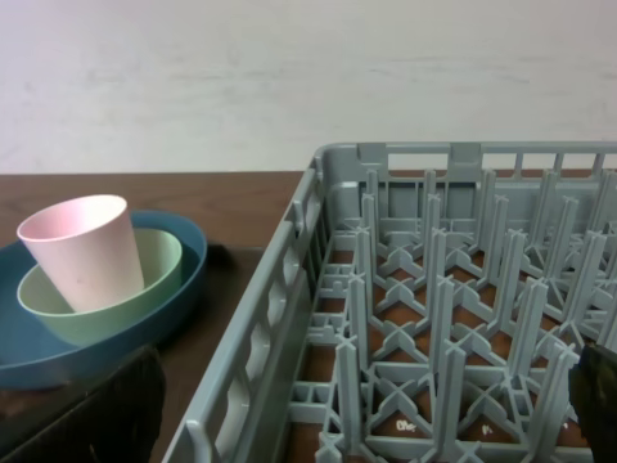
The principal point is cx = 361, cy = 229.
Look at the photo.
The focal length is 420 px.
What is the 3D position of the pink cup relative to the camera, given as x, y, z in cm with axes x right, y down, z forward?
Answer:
(-20.1, 0.4, 29.1)
